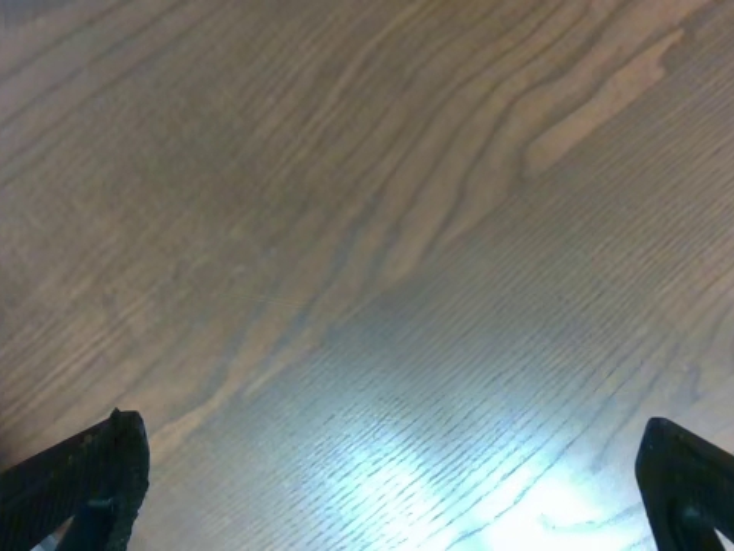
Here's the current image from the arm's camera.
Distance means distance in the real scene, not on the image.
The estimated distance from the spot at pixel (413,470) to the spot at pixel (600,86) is 0.264 meters.
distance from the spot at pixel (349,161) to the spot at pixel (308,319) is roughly 0.100 meters
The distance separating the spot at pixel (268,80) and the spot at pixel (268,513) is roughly 0.274 meters.
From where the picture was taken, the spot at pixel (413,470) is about 0.322 meters away.
